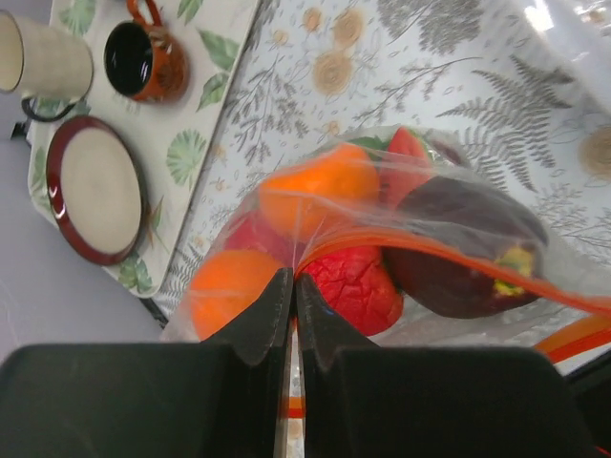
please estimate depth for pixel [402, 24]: The distance between the camera and pixel [402, 24] comes out to 32.3cm.
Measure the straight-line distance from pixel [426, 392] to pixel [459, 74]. A string stretched from pixel [426, 392] to pixel [459, 74] would measure 33.8cm.
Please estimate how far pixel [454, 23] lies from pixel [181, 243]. Measured in 3D, the distance from pixel [454, 23] to pixel [181, 243] is 37.9cm.
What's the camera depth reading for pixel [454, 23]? The camera is separated from pixel [454, 23] by 30.5cm.
